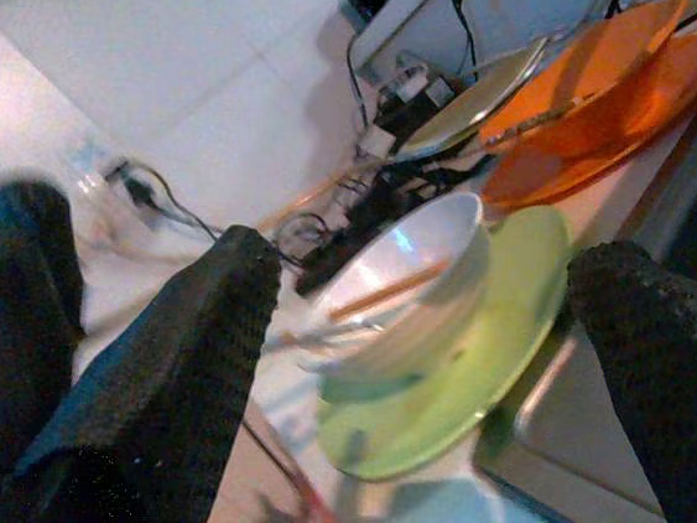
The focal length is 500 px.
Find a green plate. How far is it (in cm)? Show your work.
Pixel: (384, 429)
Opposite edges: (331, 462), (569, 254)
Size in pixels = sqrt((569 - 331)^2 + (462 - 254)^2) = 316 px
Physical size ≈ 19.2 cm
Depth = focal length * physical size / size in pixels = 500 * 19.2 / 316 = 30.4 cm
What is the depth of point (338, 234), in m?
0.699
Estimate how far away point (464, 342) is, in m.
0.299
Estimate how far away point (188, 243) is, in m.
0.771
